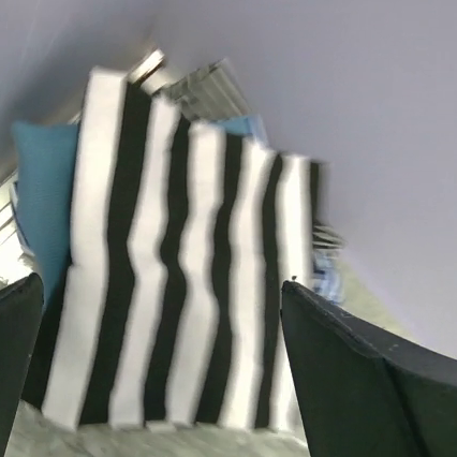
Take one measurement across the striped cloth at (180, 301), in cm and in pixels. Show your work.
Actual span: about 18.0 cm
Edge pixels: (157, 420), (216, 127)
Span in pixels = sqrt((216 - 157)^2 + (420 - 127)^2) = 299 px
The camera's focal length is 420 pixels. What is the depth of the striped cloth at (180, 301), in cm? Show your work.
Depth = focal length * actual span / span in pixels = 420 * 18.0 / 299 = 25.3 cm
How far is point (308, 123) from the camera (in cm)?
32.6
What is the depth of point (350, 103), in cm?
28.7
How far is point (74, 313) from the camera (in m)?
0.226
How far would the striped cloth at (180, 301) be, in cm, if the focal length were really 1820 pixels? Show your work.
Depth = focal length * actual span / span in pixels = 1820 * 18.0 / 299 = 109.6 cm
